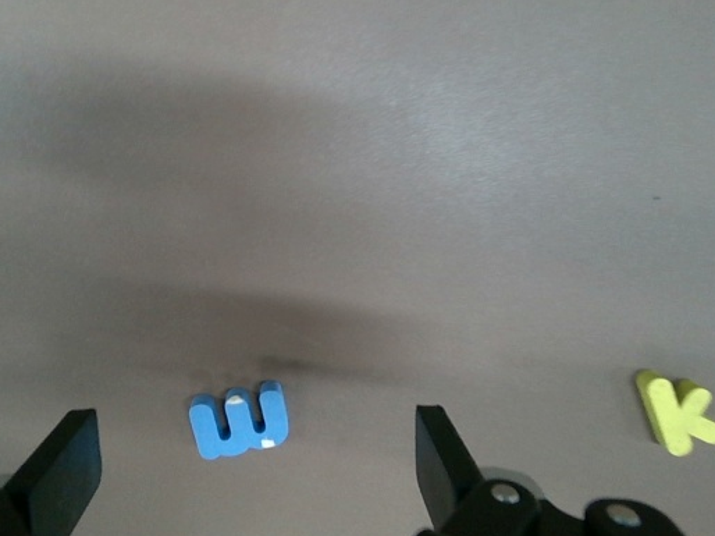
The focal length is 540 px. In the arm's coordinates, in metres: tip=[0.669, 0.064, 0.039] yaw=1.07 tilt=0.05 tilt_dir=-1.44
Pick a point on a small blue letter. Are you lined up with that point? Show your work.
Small blue letter: pixel (244, 435)
Going straight down, the gripper lands at: (268, 359)
Offset right in the image ~ -0.010 m
Offset up in the image ~ -0.028 m
Image right, in the arm's axes = (cos(yaw), sin(yaw)) = (cos(1.07), sin(1.07)) = (0.480, 0.877)
Image up, in the arm's axes = (-sin(yaw), cos(yaw)) = (-0.877, 0.480)
Move = offset right * image right + offset up * image up = -0.010 * (0.480, 0.877) + (-0.028) * (-0.877, 0.480) = (0.020, -0.022) m
New position = tip + move = (0.669, 0.064) + (0.020, -0.022) = (0.689, 0.042) m
Length of the move = sqrt(0.020**2 + (-0.022)**2) = 0.030 m
Lined up (within 0.02 m)? 0.030 >= 0.02, so no
